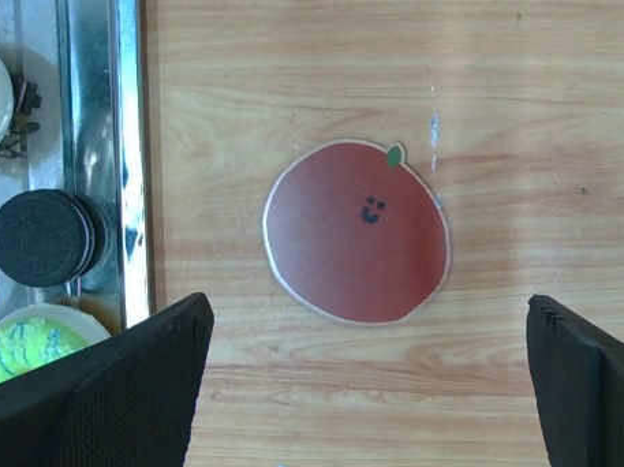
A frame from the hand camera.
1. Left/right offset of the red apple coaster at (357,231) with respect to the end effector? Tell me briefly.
Should be 0.4 in to the left.
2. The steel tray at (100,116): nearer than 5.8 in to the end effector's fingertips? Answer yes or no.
No.
